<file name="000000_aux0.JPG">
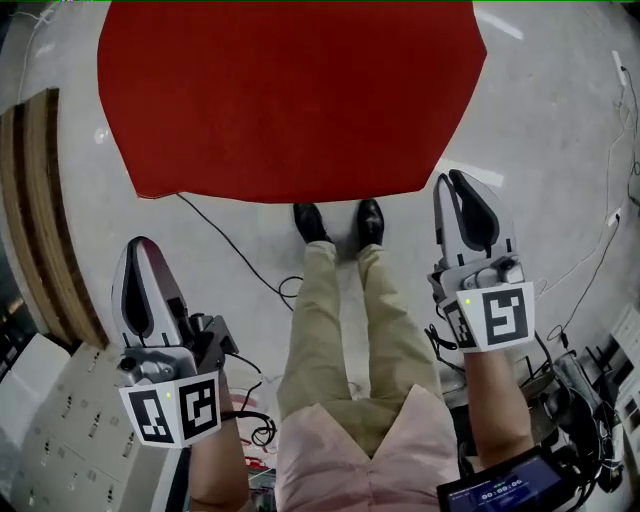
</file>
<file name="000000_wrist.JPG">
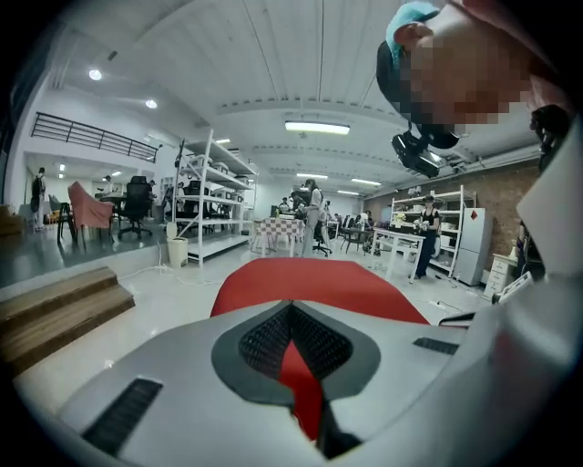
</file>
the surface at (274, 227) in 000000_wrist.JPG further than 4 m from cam nope
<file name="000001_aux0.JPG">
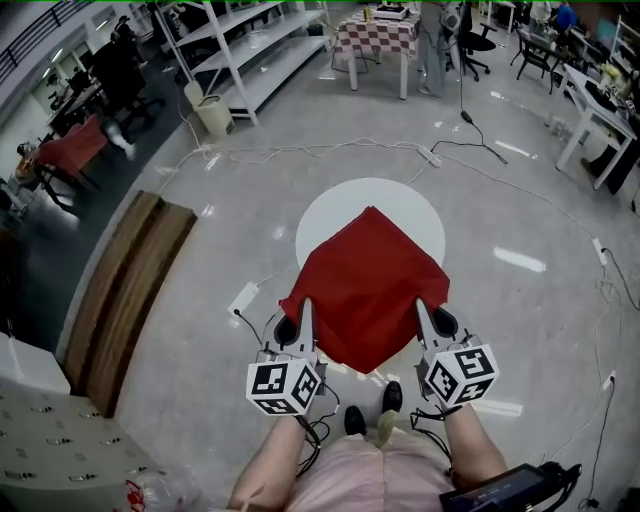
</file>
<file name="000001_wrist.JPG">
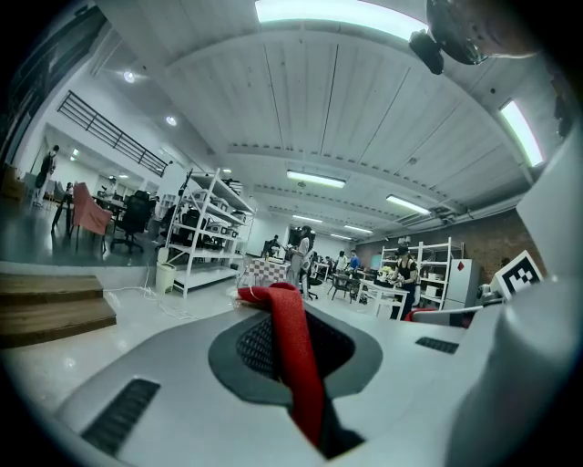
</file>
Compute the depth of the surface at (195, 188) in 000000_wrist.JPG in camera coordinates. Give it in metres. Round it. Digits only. 2.4
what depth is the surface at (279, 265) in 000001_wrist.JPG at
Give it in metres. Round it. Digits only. 2.2
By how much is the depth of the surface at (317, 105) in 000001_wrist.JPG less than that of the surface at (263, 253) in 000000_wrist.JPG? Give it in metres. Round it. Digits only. 0.9
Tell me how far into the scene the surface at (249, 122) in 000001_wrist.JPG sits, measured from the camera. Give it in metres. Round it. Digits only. 1.9
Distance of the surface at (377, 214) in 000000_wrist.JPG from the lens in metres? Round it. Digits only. 4.8
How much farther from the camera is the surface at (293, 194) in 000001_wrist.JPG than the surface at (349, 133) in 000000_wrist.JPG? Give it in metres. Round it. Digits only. 1.7
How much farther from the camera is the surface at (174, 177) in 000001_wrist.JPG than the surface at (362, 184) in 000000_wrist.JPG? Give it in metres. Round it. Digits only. 0.9
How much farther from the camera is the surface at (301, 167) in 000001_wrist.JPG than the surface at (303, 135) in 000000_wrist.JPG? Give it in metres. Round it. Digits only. 0.5
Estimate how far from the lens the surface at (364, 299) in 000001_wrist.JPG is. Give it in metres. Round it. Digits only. 3.5
